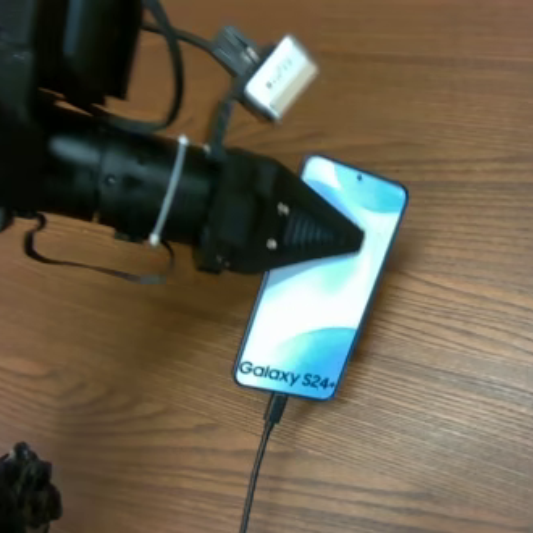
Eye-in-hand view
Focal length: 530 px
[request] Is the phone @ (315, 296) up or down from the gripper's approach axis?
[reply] down
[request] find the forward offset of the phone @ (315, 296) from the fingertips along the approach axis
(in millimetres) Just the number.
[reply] 251
